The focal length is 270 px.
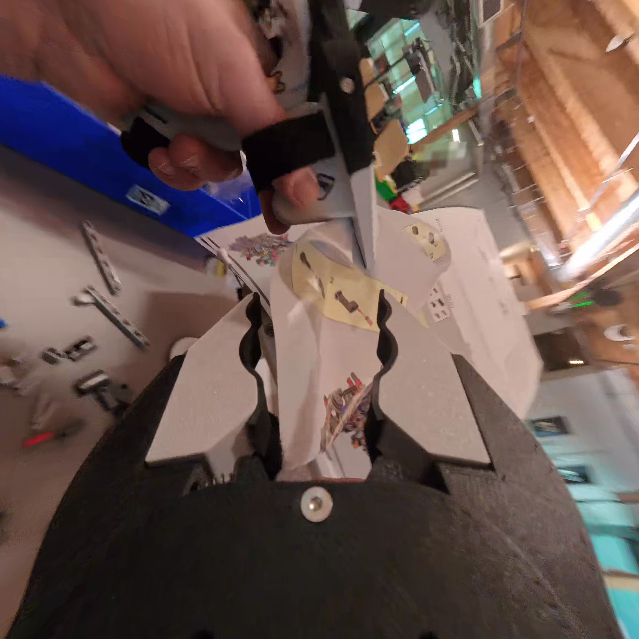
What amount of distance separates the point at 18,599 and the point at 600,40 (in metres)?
6.016

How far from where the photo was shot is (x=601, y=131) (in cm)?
332.8

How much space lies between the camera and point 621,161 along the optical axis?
2.906m

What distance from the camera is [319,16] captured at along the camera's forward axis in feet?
0.386

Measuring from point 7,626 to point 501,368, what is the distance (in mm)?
490

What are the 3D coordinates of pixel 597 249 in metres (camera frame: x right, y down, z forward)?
(3.702, -0.929, 3.573)

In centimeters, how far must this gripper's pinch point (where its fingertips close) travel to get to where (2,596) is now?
30.7

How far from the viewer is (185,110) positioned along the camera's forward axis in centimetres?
12.6

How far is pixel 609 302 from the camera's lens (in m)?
4.616

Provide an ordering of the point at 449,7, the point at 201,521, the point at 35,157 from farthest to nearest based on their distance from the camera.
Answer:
the point at 449,7 > the point at 35,157 > the point at 201,521

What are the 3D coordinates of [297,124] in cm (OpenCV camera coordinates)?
(-1.1, -9.6, 13.2)

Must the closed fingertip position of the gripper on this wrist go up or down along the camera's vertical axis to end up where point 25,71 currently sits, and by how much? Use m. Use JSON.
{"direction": "up", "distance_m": 0.090}

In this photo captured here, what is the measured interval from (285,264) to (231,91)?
0.258 ft

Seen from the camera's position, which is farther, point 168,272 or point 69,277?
point 168,272

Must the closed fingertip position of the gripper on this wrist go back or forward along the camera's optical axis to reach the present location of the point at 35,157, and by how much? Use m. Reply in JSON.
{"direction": "forward", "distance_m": 0.130}

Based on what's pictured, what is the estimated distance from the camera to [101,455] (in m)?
0.061

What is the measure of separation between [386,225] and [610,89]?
17.752 feet

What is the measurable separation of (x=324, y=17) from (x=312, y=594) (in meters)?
0.188

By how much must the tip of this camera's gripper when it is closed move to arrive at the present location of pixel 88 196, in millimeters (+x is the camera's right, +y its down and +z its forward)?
(-278, -133, 169)

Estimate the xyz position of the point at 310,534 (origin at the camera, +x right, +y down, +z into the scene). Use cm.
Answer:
(-0.2, 3.7, 4.6)

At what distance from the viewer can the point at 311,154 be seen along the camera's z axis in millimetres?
140

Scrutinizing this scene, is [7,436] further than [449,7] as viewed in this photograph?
No

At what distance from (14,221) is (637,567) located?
8218 millimetres

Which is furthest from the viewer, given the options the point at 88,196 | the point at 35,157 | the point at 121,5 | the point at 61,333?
the point at 88,196

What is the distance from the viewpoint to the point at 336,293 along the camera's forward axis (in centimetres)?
17.3

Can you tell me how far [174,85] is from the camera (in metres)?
0.116

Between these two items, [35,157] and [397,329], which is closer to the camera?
[397,329]
